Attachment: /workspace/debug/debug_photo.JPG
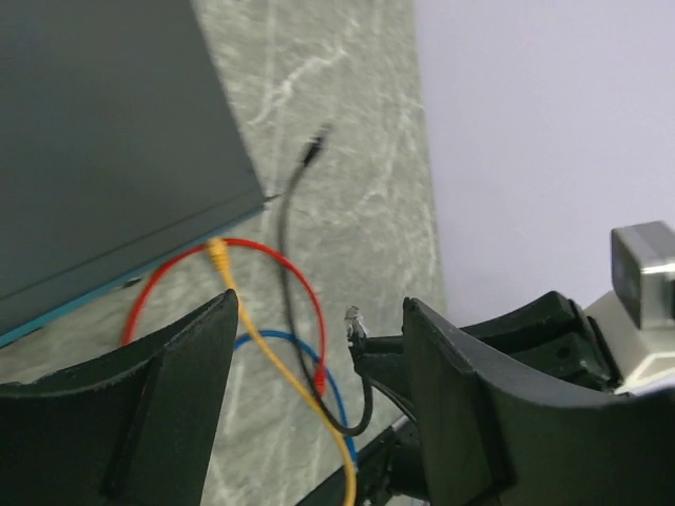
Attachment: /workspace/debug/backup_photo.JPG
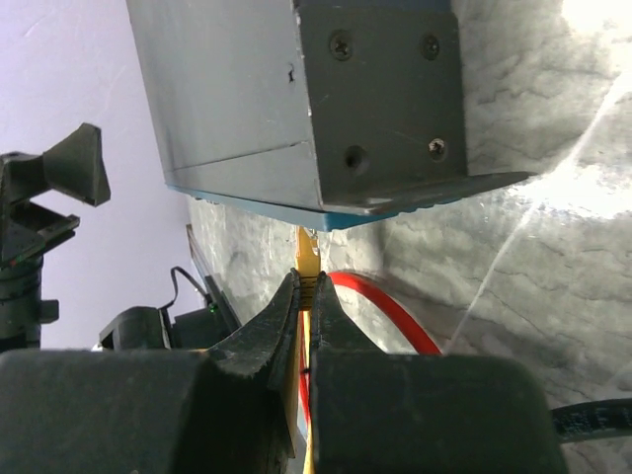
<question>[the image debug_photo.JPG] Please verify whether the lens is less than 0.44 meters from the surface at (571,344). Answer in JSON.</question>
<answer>{"value": true}</answer>
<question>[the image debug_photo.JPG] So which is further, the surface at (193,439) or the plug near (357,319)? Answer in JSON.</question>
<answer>{"value": "plug near (357,319)"}</answer>
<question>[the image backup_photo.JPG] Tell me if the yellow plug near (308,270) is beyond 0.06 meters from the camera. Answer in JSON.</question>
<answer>{"value": true}</answer>
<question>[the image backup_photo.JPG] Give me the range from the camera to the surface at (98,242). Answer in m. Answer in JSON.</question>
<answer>{"value_m": 0.710}</answer>
